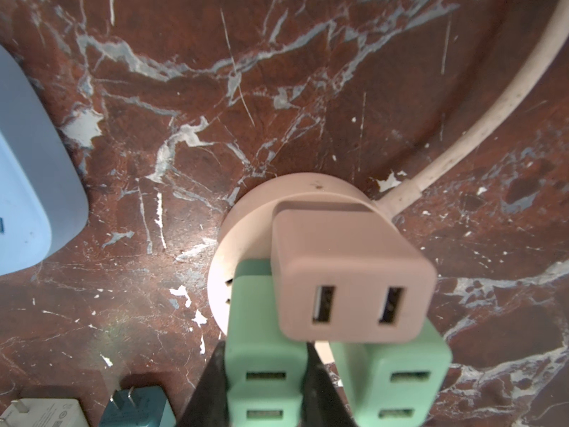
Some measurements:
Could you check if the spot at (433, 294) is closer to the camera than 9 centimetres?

No

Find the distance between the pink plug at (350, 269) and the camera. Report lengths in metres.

0.062

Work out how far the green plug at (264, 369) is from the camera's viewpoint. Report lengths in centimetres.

7.2

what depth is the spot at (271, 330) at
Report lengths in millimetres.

75

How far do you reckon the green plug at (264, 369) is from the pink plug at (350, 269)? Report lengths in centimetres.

4.0

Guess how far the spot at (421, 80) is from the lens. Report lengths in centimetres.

11.7

